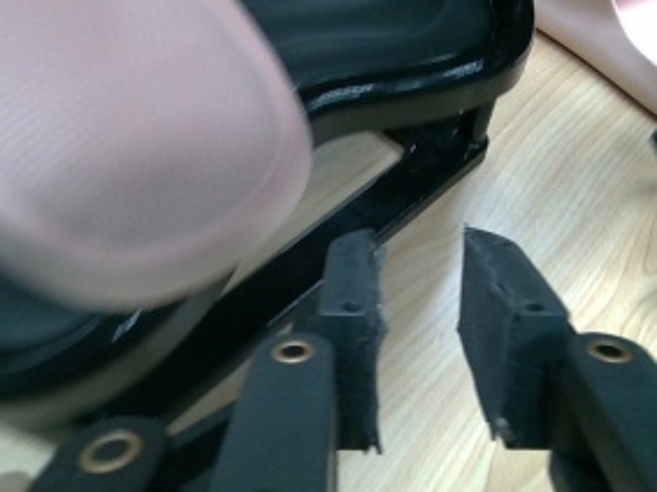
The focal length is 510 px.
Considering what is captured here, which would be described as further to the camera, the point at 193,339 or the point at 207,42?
the point at 193,339

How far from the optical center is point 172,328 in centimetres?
14.4

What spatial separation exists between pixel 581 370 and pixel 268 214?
83 mm

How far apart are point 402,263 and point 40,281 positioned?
0.598 feet

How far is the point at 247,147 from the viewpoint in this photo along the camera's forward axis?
12.7cm

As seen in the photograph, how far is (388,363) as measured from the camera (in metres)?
0.239

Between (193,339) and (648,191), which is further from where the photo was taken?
(648,191)

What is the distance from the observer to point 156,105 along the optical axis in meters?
0.124

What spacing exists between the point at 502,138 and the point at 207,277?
0.247m

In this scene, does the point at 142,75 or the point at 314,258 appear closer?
the point at 142,75

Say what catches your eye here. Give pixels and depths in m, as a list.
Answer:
- pink slipper (73, 128): 0.118 m

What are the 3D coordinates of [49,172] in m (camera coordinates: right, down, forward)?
(-0.061, -0.016, 0.114)

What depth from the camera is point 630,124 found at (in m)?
0.318

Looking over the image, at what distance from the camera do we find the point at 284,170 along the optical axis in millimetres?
130

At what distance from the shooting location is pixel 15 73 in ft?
0.389

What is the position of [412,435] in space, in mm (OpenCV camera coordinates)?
(37, 84, 221)

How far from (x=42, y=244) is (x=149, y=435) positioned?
0.067 m

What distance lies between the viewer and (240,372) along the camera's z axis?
0.239 m
